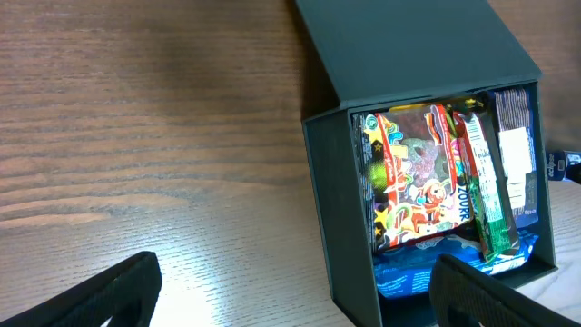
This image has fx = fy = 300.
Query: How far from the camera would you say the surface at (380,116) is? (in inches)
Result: I'd say 9.5 in.
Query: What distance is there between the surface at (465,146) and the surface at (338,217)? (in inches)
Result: That's roughly 4.9 in.
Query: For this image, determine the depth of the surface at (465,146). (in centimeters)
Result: The camera is 24.9 cm from the surface at (465,146).
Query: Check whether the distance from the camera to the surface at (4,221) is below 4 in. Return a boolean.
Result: False
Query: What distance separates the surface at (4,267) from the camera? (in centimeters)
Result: Its depth is about 21.0 cm.
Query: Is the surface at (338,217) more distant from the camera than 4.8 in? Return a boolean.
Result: True
